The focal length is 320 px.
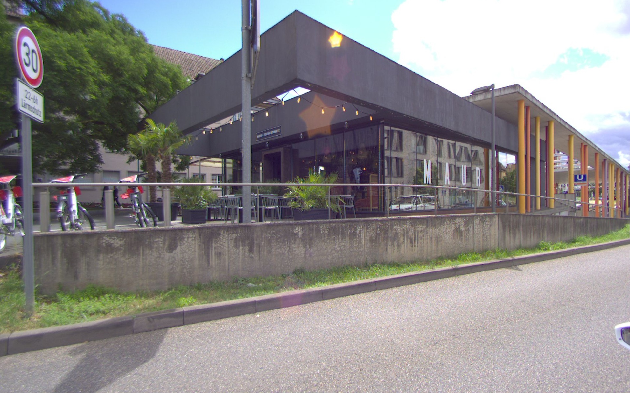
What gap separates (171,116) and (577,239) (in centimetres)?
1450

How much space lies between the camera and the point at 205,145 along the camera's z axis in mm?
18185

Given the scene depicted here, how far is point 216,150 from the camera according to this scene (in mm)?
17427

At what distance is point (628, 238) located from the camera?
11.8m

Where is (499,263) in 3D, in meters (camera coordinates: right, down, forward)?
(3.94, 1.35, 6.99)

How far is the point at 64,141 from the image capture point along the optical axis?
14.5m

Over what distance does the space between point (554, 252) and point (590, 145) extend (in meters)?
29.3

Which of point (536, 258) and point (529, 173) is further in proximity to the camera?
point (529, 173)

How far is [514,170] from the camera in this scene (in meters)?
18.7

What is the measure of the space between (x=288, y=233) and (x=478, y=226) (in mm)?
5253

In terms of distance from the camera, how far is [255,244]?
17.9ft

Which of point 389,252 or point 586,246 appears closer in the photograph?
point 389,252

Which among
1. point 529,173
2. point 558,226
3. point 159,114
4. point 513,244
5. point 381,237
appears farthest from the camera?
point 529,173

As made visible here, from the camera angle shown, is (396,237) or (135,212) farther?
(396,237)

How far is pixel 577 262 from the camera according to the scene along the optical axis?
741 cm

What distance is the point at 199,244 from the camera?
5.03 meters

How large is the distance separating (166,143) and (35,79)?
6898 millimetres

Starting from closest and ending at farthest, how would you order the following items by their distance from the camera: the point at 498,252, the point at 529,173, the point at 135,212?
the point at 135,212, the point at 498,252, the point at 529,173

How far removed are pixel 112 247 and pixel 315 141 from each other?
1072cm

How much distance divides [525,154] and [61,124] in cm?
2187

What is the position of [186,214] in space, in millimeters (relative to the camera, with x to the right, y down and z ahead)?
(-3474, 401, 8606)

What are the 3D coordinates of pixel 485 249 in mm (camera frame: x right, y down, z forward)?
(4114, 1198, 7905)

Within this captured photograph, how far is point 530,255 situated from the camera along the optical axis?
25.5 ft
